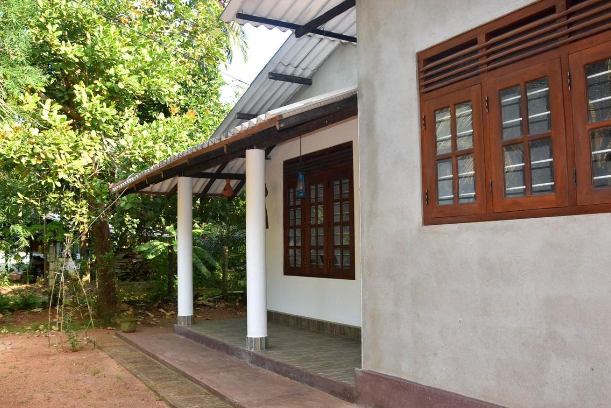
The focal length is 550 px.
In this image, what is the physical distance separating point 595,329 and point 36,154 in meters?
8.84

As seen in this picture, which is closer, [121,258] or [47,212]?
[47,212]

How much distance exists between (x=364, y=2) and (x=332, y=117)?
1229 mm

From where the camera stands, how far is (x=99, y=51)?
10.6m

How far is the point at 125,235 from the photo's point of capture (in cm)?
1319

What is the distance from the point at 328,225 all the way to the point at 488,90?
4.59m

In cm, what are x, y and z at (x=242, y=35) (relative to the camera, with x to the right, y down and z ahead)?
(-295, -794, 2560)

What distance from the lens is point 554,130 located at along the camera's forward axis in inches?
144

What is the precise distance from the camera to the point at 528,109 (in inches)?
151

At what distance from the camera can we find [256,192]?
7.05 m

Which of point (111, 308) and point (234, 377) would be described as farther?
point (111, 308)

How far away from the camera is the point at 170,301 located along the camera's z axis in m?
13.5

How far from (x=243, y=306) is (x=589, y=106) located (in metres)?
10.9

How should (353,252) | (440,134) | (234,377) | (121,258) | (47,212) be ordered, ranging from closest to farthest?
1. (440,134)
2. (234,377)
3. (353,252)
4. (47,212)
5. (121,258)

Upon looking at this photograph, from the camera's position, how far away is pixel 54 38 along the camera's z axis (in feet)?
33.5

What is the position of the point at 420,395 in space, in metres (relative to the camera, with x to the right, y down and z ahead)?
(0.94, 1.56, 4.44)

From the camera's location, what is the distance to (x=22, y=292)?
1377 centimetres

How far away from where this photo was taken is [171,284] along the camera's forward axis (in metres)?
13.3

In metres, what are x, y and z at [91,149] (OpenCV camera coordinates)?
(-3.97, -1.02, 10.15)

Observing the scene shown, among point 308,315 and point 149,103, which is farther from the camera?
point 149,103

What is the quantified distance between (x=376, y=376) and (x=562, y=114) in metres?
2.71

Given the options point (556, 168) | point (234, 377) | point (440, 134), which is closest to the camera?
point (556, 168)

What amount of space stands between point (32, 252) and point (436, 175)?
19271 mm
